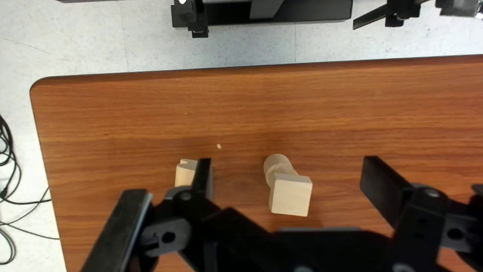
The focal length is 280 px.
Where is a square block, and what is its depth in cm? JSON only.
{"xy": [290, 194], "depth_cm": 23.5}
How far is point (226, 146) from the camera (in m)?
0.294
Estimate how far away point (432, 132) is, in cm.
28.8
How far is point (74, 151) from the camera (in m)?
0.297
